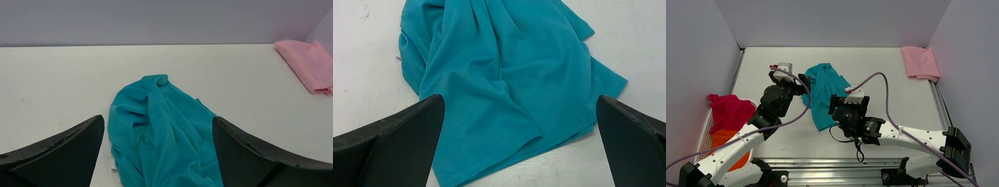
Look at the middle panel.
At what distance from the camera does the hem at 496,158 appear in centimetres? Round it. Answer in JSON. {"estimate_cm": 32}
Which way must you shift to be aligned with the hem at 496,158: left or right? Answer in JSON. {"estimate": "left"}
